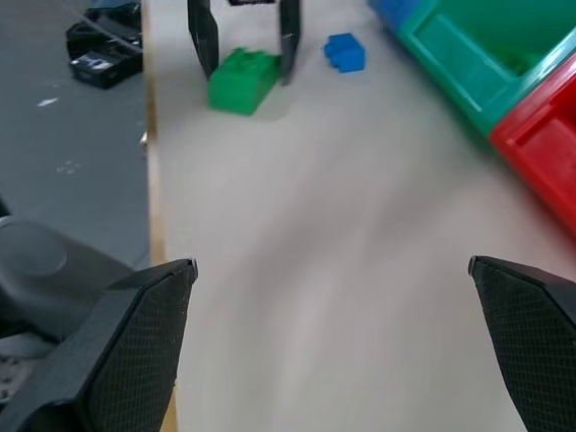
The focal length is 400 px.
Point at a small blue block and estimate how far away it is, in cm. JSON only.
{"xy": [345, 53], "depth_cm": 28.7}
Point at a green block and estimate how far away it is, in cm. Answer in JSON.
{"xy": [248, 73], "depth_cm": 25.4}
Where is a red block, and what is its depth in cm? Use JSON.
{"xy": [573, 137], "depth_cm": 17.0}
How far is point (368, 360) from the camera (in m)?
0.15
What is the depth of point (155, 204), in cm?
20.5
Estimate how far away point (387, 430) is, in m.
0.14
